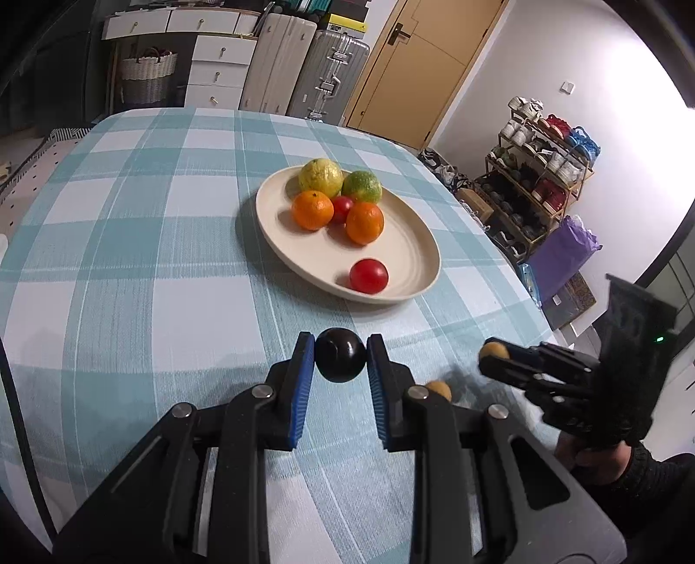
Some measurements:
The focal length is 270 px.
Question: depth from camera for the surface at (437, 187)
Answer: 0.587 m.

Question: What's the distance to the surface at (392, 228) from the camera position?
Answer: Around 0.364 m.

Question: Between the surface at (229, 107) and the surface at (140, 244), which is nearer the lens?
Answer: Looks like the surface at (140, 244).

Question: I'm checking: the surface at (284, 352) further than 0.4 m from the camera? Yes or no?
Answer: No.

Question: What's the depth of the surface at (136, 319) in this frame?
Answer: The surface at (136, 319) sits about 0.163 m away.

